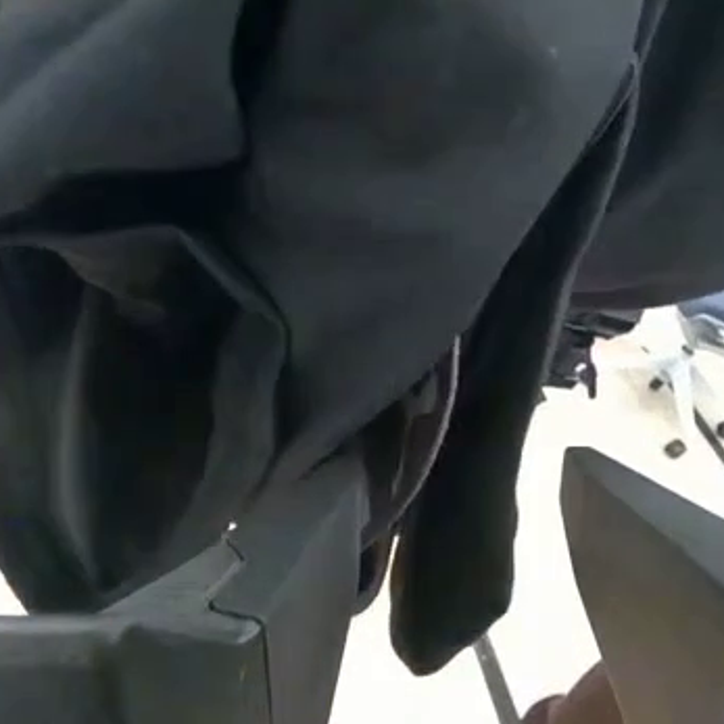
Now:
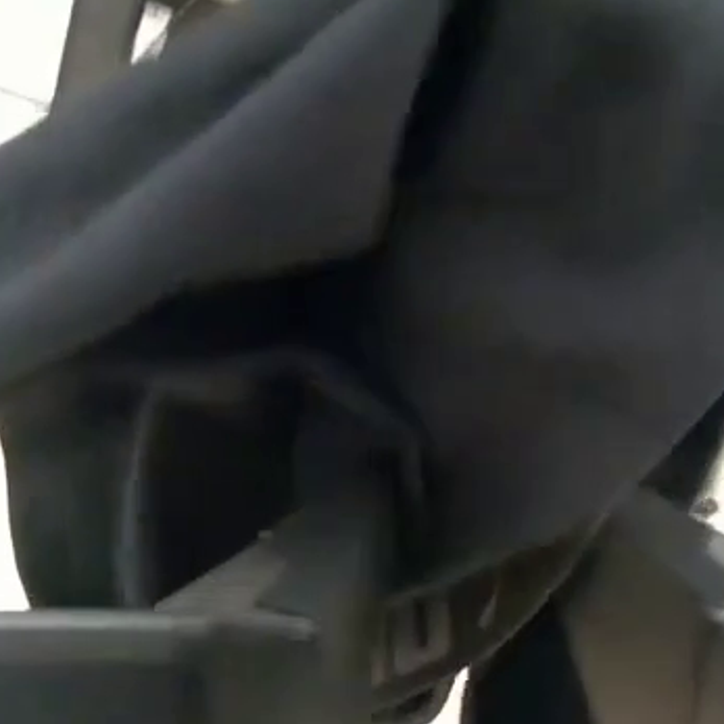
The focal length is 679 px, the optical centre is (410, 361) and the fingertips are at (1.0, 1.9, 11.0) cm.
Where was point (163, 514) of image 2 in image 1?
[96, 412]
